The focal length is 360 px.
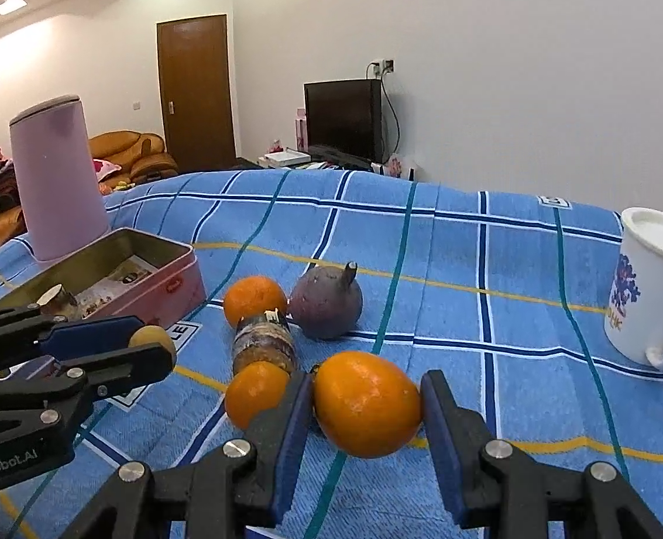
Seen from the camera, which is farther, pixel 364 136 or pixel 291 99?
pixel 291 99

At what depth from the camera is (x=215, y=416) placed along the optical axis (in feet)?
0.627

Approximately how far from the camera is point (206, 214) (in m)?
0.414

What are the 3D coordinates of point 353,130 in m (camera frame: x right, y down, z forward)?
(0.108, -0.765, 1.872)

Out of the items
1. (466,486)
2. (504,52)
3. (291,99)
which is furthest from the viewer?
(291,99)

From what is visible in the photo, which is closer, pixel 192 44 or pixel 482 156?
pixel 482 156

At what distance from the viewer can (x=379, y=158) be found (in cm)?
178.8

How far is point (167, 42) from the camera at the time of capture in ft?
10.924

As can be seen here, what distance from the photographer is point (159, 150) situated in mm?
3400

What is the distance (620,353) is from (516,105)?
4.072ft

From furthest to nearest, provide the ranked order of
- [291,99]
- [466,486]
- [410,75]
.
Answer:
1. [291,99]
2. [410,75]
3. [466,486]

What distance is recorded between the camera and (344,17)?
181.6cm

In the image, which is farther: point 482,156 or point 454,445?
point 482,156

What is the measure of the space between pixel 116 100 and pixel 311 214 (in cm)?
433.8

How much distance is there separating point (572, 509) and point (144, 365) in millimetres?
161

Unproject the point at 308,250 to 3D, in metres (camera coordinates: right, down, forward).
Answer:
(-0.023, -0.018, 0.351)

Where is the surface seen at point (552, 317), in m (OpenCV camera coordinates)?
(0.175, 0.037, 0.246)

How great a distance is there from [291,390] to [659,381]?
256 mm

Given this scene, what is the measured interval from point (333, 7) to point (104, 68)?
299.9 cm

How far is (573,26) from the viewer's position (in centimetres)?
79.1

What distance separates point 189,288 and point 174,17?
181.47 inches

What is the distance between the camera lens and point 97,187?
0.450 m

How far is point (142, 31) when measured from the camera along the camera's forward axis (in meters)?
3.125
